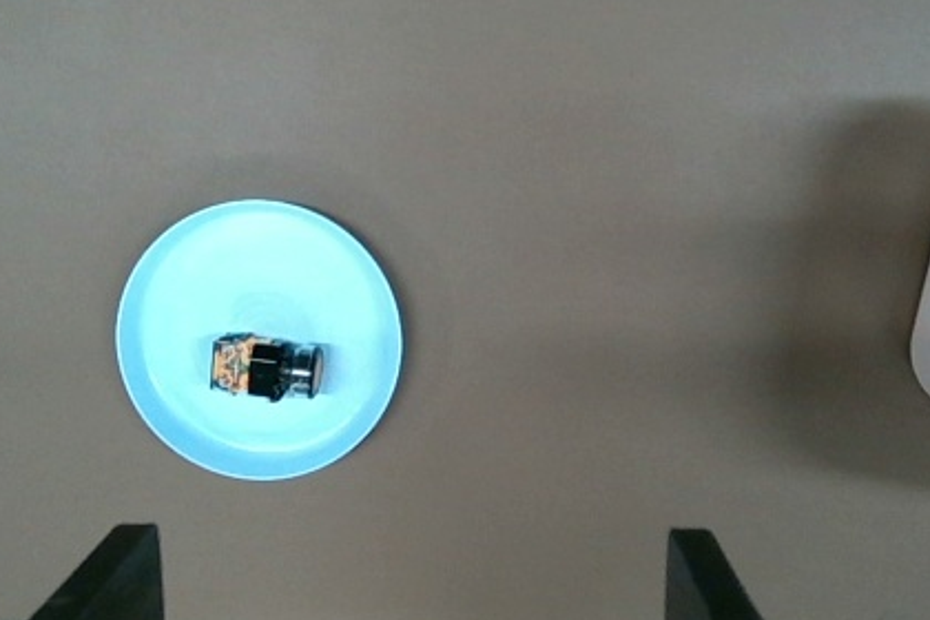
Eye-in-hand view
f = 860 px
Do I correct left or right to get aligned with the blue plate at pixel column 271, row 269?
That's left.

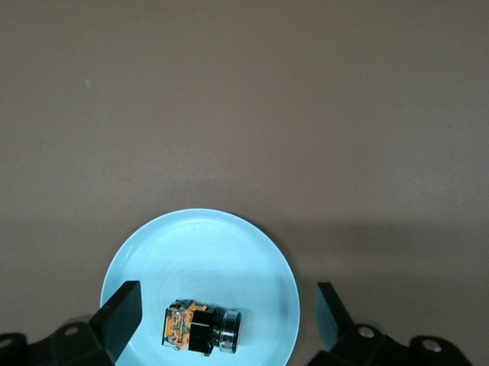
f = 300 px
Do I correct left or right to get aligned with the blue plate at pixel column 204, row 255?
That's left.

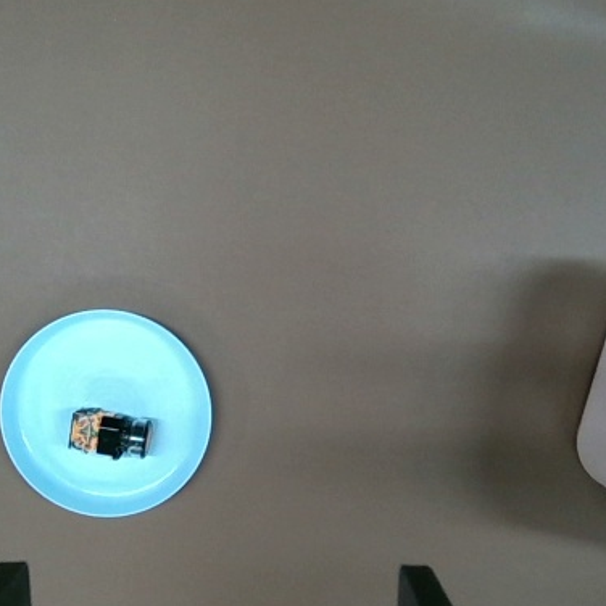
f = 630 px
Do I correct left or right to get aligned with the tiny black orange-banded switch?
That's left.

